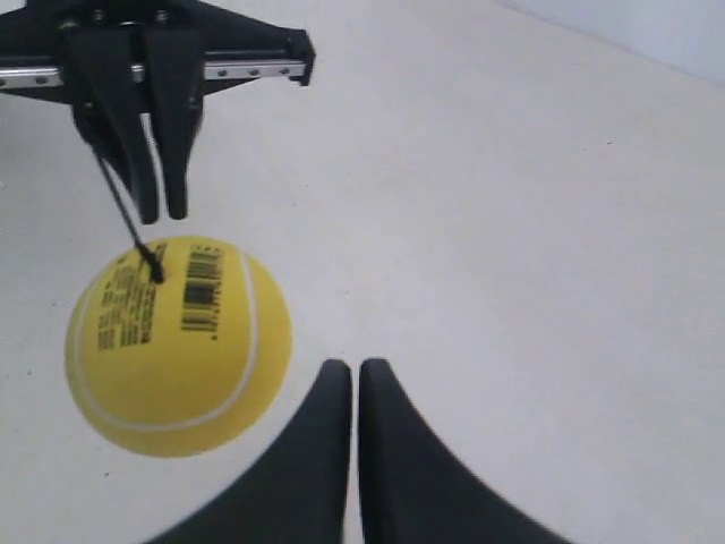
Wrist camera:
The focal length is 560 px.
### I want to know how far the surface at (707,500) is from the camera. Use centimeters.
21.1 centimeters from the camera.

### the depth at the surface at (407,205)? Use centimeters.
I'd say 37.5 centimeters.

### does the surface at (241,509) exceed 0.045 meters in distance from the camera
yes

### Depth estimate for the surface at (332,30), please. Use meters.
Its depth is about 0.618 meters.

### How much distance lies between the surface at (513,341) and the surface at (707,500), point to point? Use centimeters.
roughly 10.0 centimeters

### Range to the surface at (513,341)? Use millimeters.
Roughly 281 millimeters.

